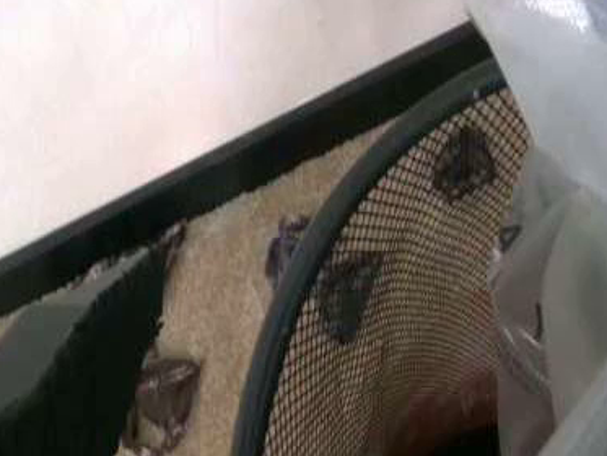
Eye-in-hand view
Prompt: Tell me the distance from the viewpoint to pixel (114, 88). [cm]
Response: Approximately 40.1 cm.

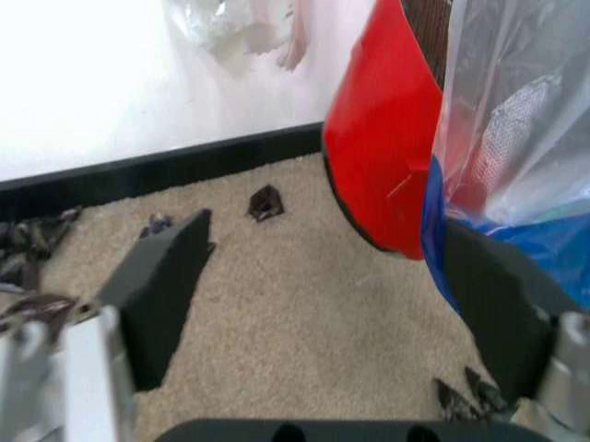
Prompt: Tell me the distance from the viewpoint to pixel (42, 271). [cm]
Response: Approximately 35.4 cm.

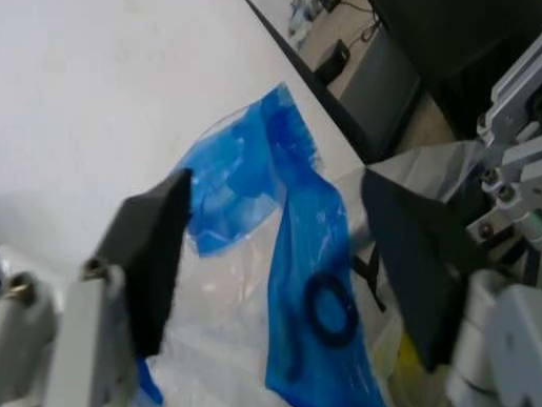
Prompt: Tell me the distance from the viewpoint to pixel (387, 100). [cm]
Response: Approximately 105.6 cm.

